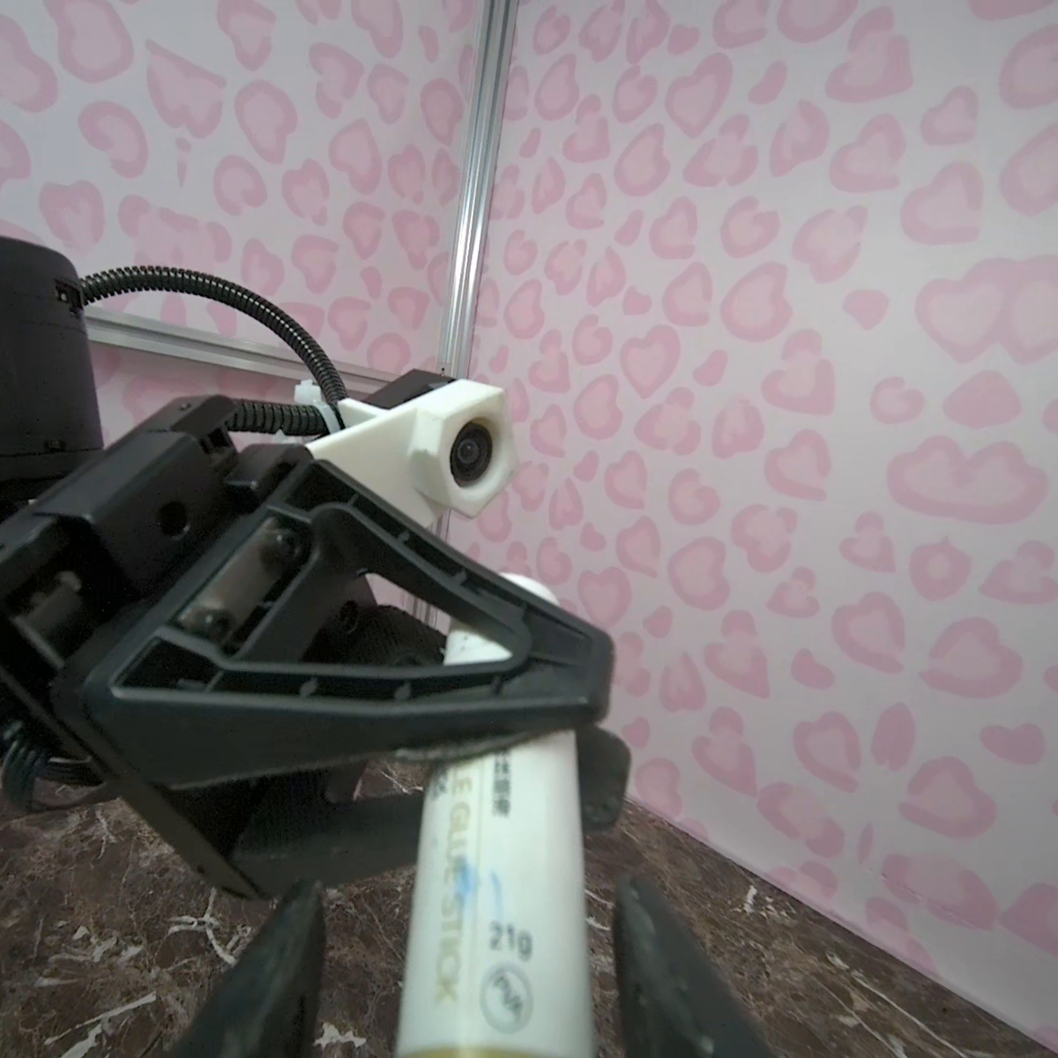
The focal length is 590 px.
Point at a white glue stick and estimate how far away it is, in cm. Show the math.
Position in the image: (504, 817)
Edge pixels: (413, 894), (583, 894)
Size in pixels = 583 − 413 = 170 px
Physical size ≈ 2.4 cm
Distance from the camera = focal length × physical size / size in pixels = 590 × 2.4 / 170 = 8.3 cm
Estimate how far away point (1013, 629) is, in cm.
46.6
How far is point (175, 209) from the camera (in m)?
0.612
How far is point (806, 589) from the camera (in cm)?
56.8
